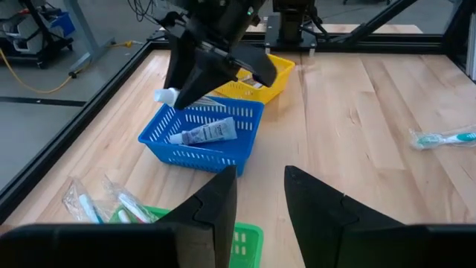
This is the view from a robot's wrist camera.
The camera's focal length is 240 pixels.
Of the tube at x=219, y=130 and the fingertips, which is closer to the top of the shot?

The tube at x=219, y=130.

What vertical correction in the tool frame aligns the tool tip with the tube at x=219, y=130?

Down 6.4 centimeters.

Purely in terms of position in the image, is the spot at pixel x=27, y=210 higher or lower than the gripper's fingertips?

Lower.

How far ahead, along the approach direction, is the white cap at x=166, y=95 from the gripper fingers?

Roughly 17.9 centimeters.

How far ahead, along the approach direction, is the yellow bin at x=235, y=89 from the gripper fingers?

Roughly 34.0 centimeters.

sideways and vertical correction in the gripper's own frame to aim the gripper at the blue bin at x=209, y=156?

Left 5.0 centimeters / down 7.5 centimeters.

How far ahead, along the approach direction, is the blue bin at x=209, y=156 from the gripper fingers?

Roughly 18.5 centimeters.

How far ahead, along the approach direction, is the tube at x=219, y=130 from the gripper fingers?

Roughly 25.7 centimeters.

